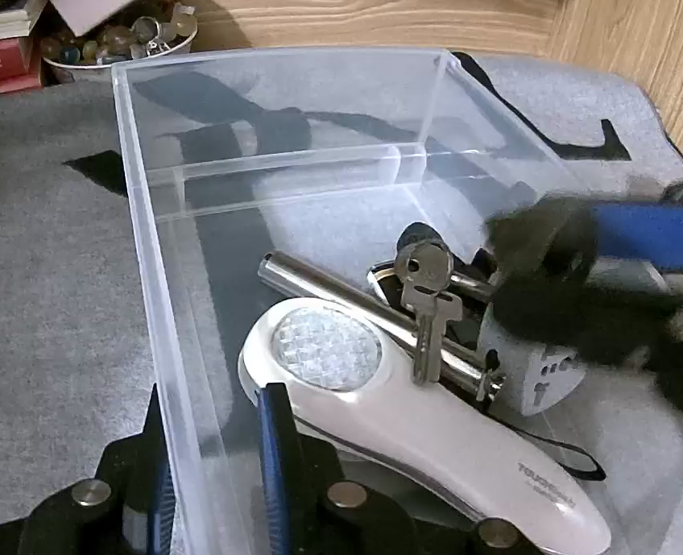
If I'm looking through this camera, how far away is the point at [506, 45]? Roughly is fine. Tell me briefly.
49 centimeters, roughly.
Please tell me the depth of the point at [201, 141] as seen from the camera. Roughly is fine. Tell me briefly.
21 centimeters from the camera.
The point at [585, 528] closer than the point at [472, 101]?
Yes.
For this photo, is the point at [236, 164] or the point at [291, 465] closer to the camera? Answer in a sentence.
The nearer one is the point at [291, 465].
More than 7.9 centimeters between the camera and the point at [223, 425]?
Yes.
